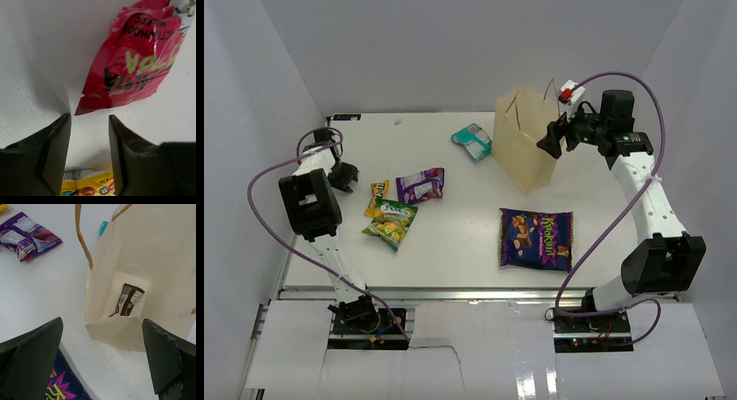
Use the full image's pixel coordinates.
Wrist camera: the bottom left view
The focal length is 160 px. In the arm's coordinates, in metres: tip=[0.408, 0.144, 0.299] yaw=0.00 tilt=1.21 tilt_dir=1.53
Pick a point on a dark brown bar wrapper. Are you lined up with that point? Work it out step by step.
Dark brown bar wrapper: pixel (127, 300)
Spot straight below the gripper: (101, 327)
Error right in the image: about 0.079 m
Error up in the image: about 0.116 m
Image right, in the arm's axes = (cos(yaw), sin(yaw)) = (cos(0.00), sin(0.00)) = (1.000, 0.000)
Image up, in the arm's axes = (-sin(yaw), cos(yaw)) = (0.000, 1.000)
Move = error right * image right + error up * image up = 0.079 * (1.000, 0.000) + 0.116 * (0.000, 1.000) = (0.079, 0.116) m
New position = tip + move = (0.408, 0.144) + (0.079, 0.116) = (0.487, 0.260) m
Length of the move = sqrt(0.079^2 + 0.116^2) = 0.140 m
Lined up (within 0.02 m)? 0.140 >= 0.02, so no
